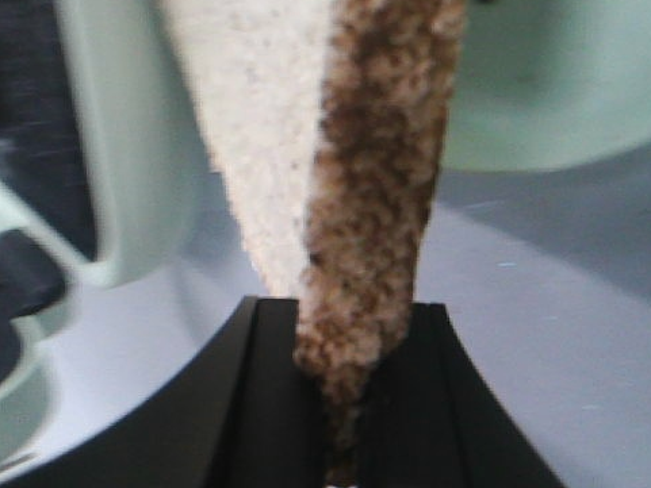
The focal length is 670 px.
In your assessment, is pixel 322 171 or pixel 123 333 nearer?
pixel 322 171

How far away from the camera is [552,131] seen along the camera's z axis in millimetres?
142

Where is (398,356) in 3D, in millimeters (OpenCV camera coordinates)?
(11, 16, 97)

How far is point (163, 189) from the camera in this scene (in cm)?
23.2

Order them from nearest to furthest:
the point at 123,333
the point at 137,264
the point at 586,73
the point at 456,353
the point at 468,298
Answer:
1. the point at 456,353
2. the point at 586,73
3. the point at 468,298
4. the point at 137,264
5. the point at 123,333

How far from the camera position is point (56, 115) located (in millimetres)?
217

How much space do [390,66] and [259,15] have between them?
0.070 metres

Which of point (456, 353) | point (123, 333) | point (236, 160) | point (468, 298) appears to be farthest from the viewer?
point (123, 333)

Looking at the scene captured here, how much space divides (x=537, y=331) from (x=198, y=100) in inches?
4.23

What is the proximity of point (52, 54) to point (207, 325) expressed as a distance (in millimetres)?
149

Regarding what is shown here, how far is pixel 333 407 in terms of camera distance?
3.80 inches

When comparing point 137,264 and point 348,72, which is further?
point 137,264

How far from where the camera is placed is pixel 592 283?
0.156 meters

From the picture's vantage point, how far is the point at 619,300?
0.498 feet

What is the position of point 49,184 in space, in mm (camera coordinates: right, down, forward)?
(-99, -22, 243)

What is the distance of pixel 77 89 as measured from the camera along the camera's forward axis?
198mm

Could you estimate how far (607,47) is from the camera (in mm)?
129

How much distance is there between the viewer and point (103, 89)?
0.662ft

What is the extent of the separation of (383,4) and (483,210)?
0.109 metres

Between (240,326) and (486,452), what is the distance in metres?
0.042

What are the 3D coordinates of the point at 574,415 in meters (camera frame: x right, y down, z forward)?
(0.063, 0.043, 0.172)

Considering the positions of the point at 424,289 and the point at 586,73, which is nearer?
the point at 586,73

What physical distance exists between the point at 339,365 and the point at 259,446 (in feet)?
0.053
